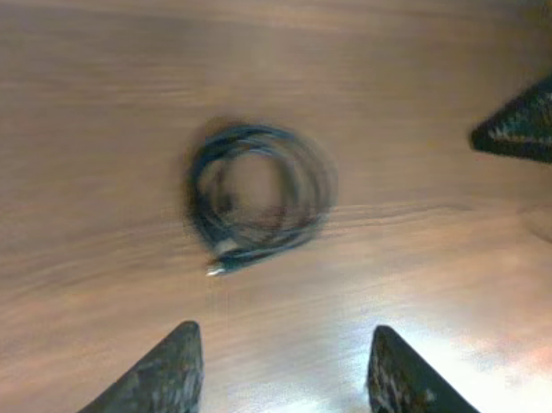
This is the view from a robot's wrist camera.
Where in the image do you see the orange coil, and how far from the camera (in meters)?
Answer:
Not visible
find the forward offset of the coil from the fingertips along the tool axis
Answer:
0.345 metres
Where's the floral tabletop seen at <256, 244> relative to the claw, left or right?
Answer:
Floral tabletop not visible
